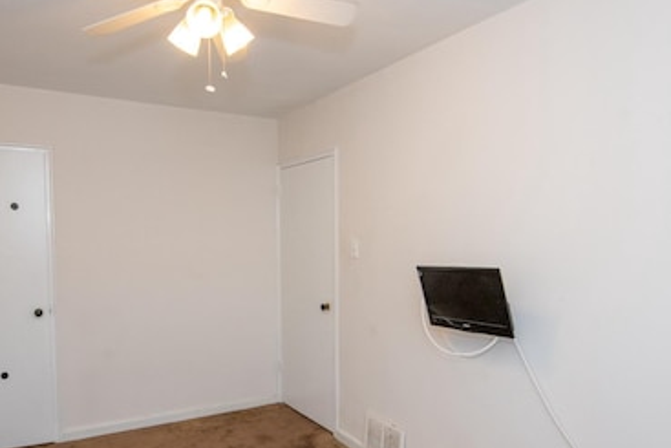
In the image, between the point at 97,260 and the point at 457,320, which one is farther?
the point at 97,260

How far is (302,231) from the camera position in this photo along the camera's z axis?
3.95 m

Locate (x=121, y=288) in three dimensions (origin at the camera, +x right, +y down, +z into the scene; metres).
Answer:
(-1.64, 0.49, 3.56)

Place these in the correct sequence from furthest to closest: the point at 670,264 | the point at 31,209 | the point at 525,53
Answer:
the point at 31,209 → the point at 525,53 → the point at 670,264

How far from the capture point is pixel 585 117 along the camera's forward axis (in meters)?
2.14

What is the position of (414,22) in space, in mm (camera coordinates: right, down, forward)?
(364, -963, 2544)

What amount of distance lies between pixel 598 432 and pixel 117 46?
293 cm

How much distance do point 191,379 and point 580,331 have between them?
2897 millimetres

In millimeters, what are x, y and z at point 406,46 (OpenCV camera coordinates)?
(368, -951, 2837)

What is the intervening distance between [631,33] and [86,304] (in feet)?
11.5

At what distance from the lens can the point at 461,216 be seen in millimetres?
2634

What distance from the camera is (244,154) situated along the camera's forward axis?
414 cm

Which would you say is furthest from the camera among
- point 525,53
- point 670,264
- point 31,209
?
point 31,209

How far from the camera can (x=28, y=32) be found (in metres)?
2.42

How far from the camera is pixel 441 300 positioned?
2.52 meters

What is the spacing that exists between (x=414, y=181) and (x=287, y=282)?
1.67 m

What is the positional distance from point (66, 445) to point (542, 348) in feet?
10.4

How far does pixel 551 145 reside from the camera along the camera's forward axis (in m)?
2.26

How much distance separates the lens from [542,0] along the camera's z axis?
2.32 metres

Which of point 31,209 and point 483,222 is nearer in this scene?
point 483,222

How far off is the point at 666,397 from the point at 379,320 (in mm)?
1609

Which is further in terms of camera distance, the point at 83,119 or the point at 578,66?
the point at 83,119

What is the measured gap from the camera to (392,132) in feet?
10.2
